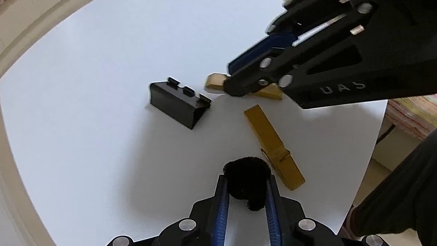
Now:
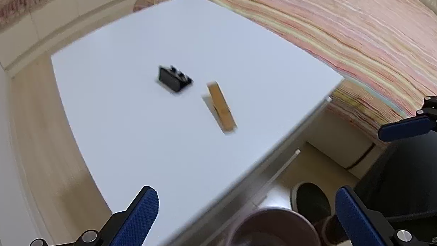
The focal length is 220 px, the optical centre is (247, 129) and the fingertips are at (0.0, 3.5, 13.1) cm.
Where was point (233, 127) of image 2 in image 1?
[300, 182]
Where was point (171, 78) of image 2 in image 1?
[175, 104]
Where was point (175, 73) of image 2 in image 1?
[179, 90]
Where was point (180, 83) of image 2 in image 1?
[194, 111]
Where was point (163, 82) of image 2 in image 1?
[161, 110]
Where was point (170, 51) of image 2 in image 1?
[156, 49]
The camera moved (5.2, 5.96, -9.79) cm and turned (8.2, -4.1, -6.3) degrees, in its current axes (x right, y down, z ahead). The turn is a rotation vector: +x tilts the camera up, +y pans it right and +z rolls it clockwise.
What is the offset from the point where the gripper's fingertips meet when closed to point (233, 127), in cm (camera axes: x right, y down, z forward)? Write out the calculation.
Match in image 1: (300, 182)
Lens distortion: small
Corrected for the turn = (300, 182) rotated by (-8.2, 4.1, 6.3) degrees = (312, 225)
Shift in y = 225 - 127 = 98 px
Pixels from centre = 225 - 129 = 96 px
Depth = (focal length * move down - pixels from centre * move ahead) / shift = (220 * 5.96 - 96 * (-9.79)) / 98 = (1311.2 - (-939.84)) / 98 = 2251.04 / 98 = 23.0 cm
Right of the camera = (x - centre x) * depth / focal length = (233 - 247) * 23.0 / 220 = -1.5 cm
Down from the camera = (y - centre y) * depth / focal length = (127 - 129) * 23.0 / 220 = -0.2 cm
From the fingertips = (right, down, depth) - fingertips = (-1.5, -0.2, 23.0) - (0.0, 3.5, 13.1) = (-1.5, -3.7, 9.9) cm
Would the fingertips close on that exact spot? no
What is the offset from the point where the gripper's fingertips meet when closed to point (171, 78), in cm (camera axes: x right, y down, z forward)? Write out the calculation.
Match in image 1: (175, 104)
Lens distortion: small
Corrected for the turn = (175, 104) rotated by (-8.2, 4.1, 6.3) degrees = (194, 129)
Shift in y = 129 - 78 = 51 px
Pixels from centre = 129 - 129 = 0 px
Depth = (focal length * move down - pixels from centre * move ahead) / shift = (220 * 5.96 - 0 * (-9.79)) / 51 = (1311.2 - 0) / 51 = 1311.2 / 51 = 25.7 cm
Right of the camera ≈ -9.4 cm
Down from the camera ≈ -6.3 cm
From the fingertips = (right, down, depth) - fingertips = (-9.4, -6.3, 25.7) - (0.0, 3.5, 13.1) = (-9.4, -9.8, 12.6) cm
Would the fingertips close on that exact spot? no
